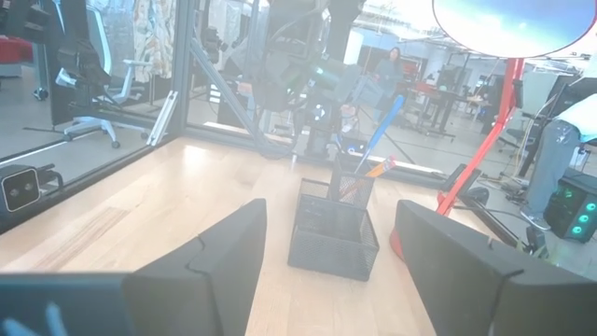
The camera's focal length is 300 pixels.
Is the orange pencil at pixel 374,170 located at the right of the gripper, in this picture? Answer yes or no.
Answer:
yes
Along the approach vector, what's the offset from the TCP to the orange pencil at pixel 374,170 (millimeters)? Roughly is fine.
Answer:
314 millimetres
